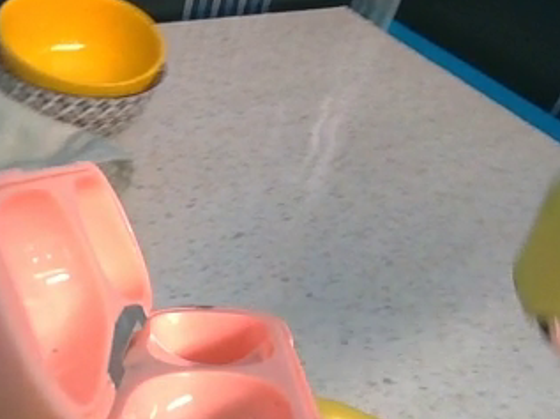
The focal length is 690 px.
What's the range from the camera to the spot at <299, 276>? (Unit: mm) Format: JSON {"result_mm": 432}
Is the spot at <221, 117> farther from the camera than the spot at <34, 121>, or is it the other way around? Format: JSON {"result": "spot at <221, 117>"}
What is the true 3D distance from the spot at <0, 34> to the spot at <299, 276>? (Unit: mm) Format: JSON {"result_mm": 239}
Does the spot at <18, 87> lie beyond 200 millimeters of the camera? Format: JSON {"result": true}
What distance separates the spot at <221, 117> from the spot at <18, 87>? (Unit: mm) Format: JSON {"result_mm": 188}
